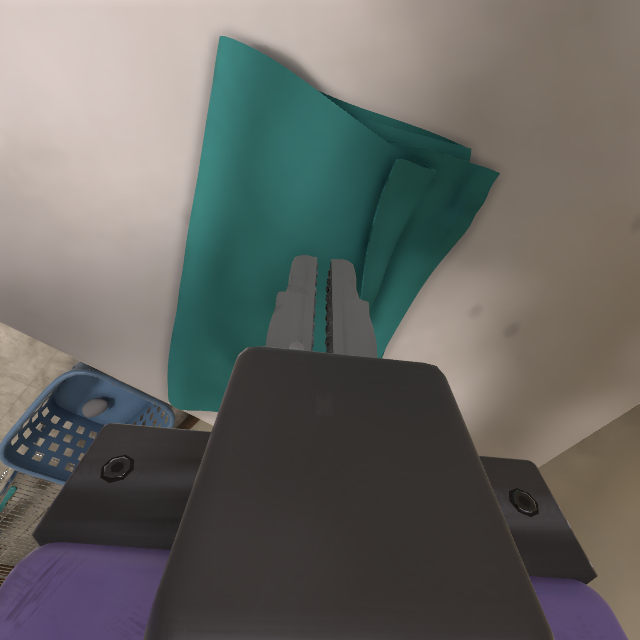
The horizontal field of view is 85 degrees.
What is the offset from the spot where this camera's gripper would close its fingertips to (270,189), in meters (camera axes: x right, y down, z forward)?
(-0.028, -0.048, 0.018)

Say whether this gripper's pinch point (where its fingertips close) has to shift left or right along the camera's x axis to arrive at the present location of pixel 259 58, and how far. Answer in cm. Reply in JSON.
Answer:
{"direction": "left", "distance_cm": 2.7}

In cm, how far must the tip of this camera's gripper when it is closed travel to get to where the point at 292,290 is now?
4.0

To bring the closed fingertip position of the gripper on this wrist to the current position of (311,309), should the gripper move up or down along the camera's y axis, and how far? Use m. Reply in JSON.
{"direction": "down", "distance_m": 0.019}

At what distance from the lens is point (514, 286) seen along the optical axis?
0.258m

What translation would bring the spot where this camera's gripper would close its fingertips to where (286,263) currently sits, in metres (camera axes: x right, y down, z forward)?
(-0.021, -0.012, 0.044)

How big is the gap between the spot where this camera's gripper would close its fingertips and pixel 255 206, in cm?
5.6

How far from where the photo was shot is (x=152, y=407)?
1252 mm

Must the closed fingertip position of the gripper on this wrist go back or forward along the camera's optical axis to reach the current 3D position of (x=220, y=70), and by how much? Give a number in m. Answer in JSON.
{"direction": "back", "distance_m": 0.018}

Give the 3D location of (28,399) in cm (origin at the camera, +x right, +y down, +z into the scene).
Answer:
(-101.6, 27.7, 120.4)

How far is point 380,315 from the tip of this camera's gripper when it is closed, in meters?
0.090

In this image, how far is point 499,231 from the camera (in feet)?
0.760

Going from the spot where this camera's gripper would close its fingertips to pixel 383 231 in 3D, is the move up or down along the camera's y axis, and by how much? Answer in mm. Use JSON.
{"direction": "up", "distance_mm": 29}

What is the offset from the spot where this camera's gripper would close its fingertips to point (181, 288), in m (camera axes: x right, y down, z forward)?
(-0.081, 0.004, 0.032)

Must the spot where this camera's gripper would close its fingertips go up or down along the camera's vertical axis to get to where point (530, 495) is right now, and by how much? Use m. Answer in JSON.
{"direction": "down", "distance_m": 0.053}

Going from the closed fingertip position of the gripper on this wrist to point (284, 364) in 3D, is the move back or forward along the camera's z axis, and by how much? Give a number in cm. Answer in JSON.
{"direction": "back", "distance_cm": 11.9}

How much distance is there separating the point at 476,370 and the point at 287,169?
0.228 metres

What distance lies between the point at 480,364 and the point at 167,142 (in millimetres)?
277

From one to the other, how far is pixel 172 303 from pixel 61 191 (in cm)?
7.8

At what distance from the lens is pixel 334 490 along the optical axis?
33 mm
